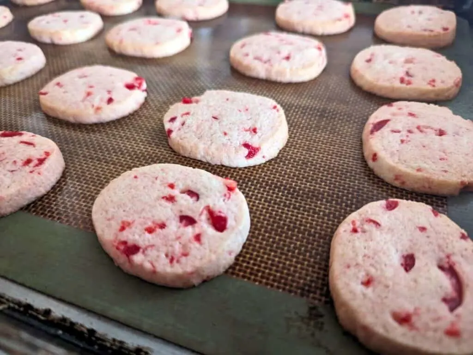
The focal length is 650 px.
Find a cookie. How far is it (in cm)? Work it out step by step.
Pixel: (171, 223)
Edges: (93, 217), (248, 230)
Size in the image = sqrt((248 - 93)**2 + (230 - 217)**2) = 156 px
Actual size ~ 5.0 cm
Depth = focal length * actual size / size in the image = 650 * 5.0 / 156 = 20.8 cm
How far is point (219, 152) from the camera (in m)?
0.239
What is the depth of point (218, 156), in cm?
23.9
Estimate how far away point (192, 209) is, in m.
0.212
